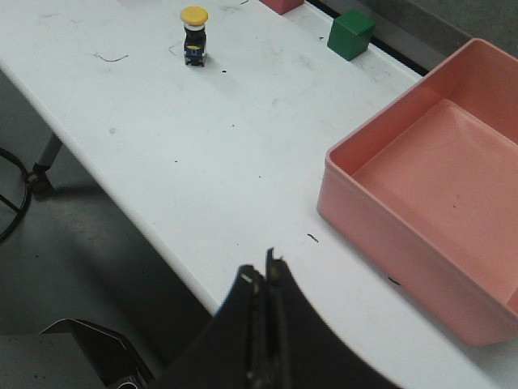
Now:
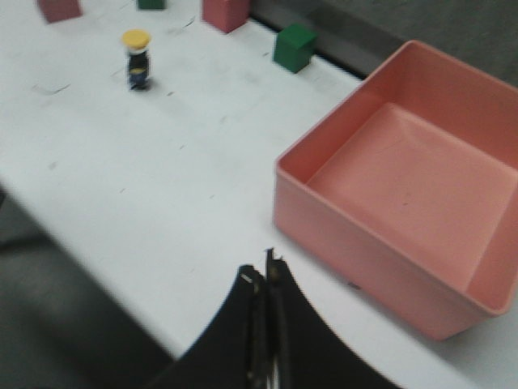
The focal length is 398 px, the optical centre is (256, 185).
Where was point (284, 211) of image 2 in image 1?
[330, 200]
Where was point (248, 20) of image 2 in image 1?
[304, 3]
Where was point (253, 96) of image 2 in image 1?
[306, 80]
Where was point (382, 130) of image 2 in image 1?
[435, 127]
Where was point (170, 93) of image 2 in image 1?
[224, 71]
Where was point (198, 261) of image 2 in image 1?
[241, 240]
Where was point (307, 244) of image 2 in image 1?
[350, 235]
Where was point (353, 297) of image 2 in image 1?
[390, 293]
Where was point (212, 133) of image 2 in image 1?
[262, 115]
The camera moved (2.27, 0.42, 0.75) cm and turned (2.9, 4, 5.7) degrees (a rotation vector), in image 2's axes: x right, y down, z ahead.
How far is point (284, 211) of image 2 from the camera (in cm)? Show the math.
Match in image 1: (330, 200)
Lens distortion: small
Corrected for the turn = (330, 200) rotated by (-2.9, -4, -5.7) degrees = (304, 214)
Parallax in x = 304 − 284 = 20 px
Pixels from centre = 304 − 256 = 48 px
Depth = (focal length × move right − pixels from centre × move ahead) / parallax = (398 × 2.27 − 48 × 0.75) / 20 = (903.46 − 36) / 20 = 867.46 / 20 = 43.4 cm
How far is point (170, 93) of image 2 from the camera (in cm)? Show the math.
Match in image 1: (224, 71)
Lens distortion: small
Corrected for the turn = (224, 71) rotated by (-2.9, -4, -5.7) degrees = (186, 97)
Parallax in x = 186 − 170 = 16 px
Pixels from centre = 186 − 256 = -70 px
Depth = (focal length × move right − pixels from centre × move ahead) / parallax = (398 × 2.27 − (-70) × 0.75) / 16 = (903.46 − (-52.5)) / 16 = 955.96 / 16 = 59.7 cm
